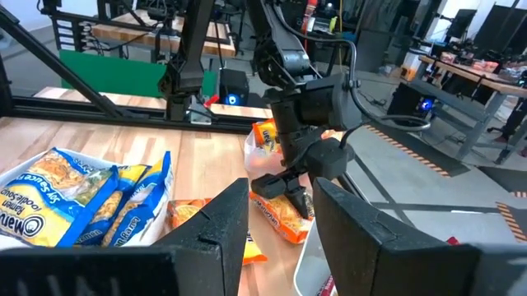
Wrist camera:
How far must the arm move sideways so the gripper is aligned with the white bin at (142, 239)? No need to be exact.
I'd say 15 cm left.
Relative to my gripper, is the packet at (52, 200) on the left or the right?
Left, that's it.
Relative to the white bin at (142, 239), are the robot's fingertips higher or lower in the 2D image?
The robot's fingertips are higher in the 2D image.
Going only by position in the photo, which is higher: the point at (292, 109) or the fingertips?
The point at (292, 109) is higher in the photo.
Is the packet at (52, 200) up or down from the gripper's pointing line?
Shift down.
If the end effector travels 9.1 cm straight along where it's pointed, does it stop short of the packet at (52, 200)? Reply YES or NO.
YES.
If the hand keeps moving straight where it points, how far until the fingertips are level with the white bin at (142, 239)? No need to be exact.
Looks like 16 cm.
